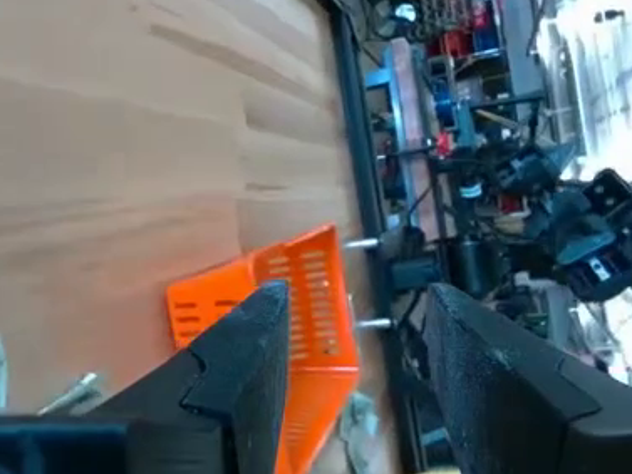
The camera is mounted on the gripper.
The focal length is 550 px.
Need depth of the orange bin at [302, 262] from the camera. Measure in centimetres. Answer: 39.0 cm
Is the target, the orange bin, left or right of where the fingers are? Answer: left
